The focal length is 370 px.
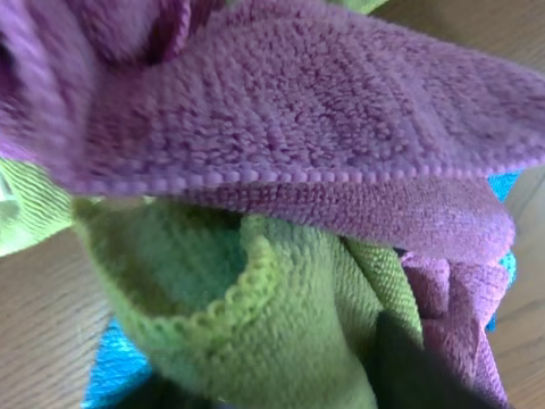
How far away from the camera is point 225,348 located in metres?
0.056

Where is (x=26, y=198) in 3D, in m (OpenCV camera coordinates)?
(-0.102, -0.003, 0.159)

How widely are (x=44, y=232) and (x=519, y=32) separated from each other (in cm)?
25.6

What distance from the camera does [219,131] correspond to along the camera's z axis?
6.4 centimetres

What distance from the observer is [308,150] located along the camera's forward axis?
66 millimetres

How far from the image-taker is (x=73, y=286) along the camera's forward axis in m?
0.191

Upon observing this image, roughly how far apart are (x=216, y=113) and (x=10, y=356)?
7.98 inches

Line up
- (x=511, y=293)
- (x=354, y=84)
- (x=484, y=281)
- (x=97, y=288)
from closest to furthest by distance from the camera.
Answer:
1. (x=354, y=84)
2. (x=484, y=281)
3. (x=97, y=288)
4. (x=511, y=293)

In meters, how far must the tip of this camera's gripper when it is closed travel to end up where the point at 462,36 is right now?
0.176

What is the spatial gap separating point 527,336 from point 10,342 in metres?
0.299

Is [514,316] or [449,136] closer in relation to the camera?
[449,136]

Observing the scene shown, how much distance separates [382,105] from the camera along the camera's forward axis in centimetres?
7.4

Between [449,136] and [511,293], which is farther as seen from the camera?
[511,293]

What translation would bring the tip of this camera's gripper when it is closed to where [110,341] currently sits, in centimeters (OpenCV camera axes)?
(-8.3, 3.2, 8.7)

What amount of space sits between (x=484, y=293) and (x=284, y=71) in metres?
0.152

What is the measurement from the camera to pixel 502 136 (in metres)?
0.077

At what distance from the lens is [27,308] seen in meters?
0.192

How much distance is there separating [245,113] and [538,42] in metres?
0.201

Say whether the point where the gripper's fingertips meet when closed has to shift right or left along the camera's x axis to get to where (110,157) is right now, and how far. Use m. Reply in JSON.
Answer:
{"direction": "left", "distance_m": 0.030}

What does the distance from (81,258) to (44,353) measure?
0.057 m

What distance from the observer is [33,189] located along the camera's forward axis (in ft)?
0.520

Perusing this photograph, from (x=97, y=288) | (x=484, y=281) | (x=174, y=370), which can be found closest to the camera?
(x=174, y=370)

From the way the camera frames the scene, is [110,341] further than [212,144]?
Yes

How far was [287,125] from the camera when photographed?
6.9 cm

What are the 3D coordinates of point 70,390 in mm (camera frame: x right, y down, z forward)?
(-108, 100, 203)

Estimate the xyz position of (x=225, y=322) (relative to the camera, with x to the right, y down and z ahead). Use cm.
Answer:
(-0.7, 1.7, 5.5)

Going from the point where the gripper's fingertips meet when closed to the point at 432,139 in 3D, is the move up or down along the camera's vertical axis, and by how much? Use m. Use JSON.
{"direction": "up", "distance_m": 0.047}
